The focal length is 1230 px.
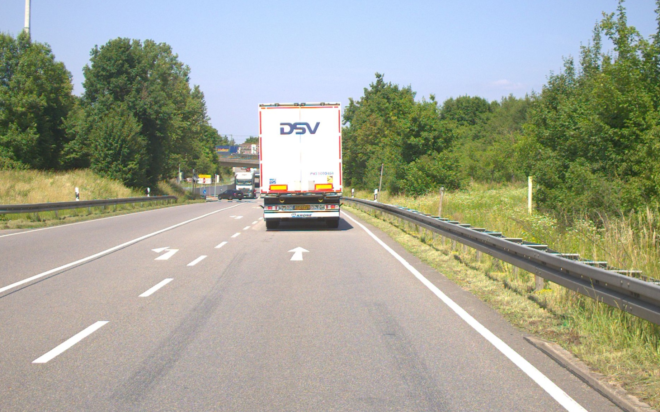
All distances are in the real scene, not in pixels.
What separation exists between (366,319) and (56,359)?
13.5 feet

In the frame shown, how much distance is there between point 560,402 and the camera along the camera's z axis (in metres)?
8.47

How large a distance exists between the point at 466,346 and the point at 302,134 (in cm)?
2626

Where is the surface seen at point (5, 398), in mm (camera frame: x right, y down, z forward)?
(-2232, 1318, 8451)

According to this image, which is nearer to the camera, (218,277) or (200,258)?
(218,277)

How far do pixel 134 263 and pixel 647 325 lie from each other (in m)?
13.5

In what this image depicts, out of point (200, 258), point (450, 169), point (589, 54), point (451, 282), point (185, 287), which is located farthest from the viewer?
point (450, 169)

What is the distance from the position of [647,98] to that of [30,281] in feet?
50.3

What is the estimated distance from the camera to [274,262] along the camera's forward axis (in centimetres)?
2300

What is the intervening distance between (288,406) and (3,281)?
35.6ft

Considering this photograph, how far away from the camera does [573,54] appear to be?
3892 cm

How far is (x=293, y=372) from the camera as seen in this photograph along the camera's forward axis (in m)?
9.94

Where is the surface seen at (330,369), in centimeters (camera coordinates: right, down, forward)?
(1, 131, 990)

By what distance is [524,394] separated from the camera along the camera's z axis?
878 cm

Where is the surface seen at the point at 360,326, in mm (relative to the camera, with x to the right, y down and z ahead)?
(312, 1246, 12730)

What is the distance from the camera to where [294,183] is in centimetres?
3733

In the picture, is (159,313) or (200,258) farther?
(200,258)

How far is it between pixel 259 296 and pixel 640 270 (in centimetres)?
601

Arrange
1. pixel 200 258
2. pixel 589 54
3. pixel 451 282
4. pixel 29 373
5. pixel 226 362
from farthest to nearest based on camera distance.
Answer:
pixel 589 54 > pixel 200 258 > pixel 451 282 > pixel 226 362 > pixel 29 373

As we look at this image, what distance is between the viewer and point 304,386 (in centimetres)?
902

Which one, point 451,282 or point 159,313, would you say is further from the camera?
point 451,282

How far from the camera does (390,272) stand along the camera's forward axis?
2025cm

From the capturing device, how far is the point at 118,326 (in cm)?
1278
